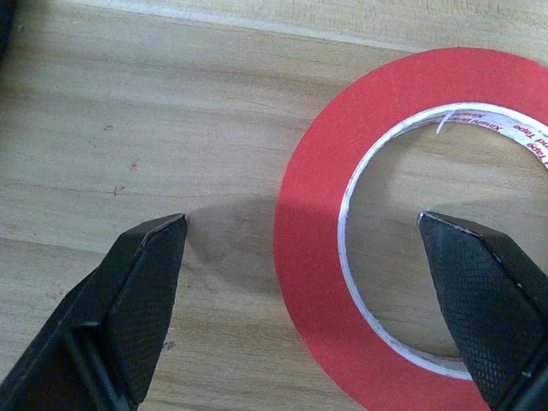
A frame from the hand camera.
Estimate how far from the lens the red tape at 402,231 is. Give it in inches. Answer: 4.3
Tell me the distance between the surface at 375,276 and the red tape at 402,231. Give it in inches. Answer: 0.7
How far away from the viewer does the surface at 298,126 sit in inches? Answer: 4.4
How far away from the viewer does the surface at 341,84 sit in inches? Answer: 4.5
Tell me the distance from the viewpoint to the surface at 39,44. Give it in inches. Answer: 4.3
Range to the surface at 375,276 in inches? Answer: 4.2
